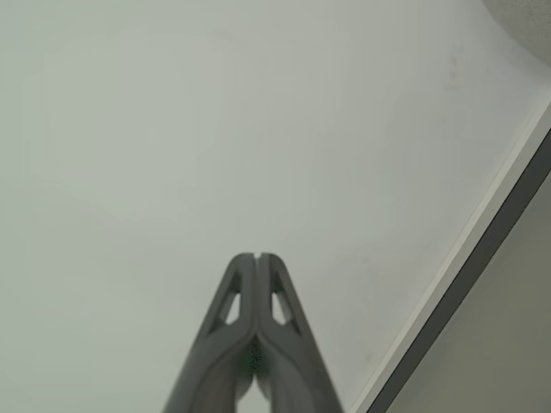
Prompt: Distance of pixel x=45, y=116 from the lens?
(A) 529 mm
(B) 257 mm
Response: A

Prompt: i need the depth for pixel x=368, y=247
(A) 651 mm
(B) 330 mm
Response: A

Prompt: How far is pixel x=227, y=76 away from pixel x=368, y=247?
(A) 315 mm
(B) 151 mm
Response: A

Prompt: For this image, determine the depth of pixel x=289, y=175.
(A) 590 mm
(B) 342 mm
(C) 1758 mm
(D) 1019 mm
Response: A

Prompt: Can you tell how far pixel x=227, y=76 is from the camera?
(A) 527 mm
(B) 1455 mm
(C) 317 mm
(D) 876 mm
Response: A

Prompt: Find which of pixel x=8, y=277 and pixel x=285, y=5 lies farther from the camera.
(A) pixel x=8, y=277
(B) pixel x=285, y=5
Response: A

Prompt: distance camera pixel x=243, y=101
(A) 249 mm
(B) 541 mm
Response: B

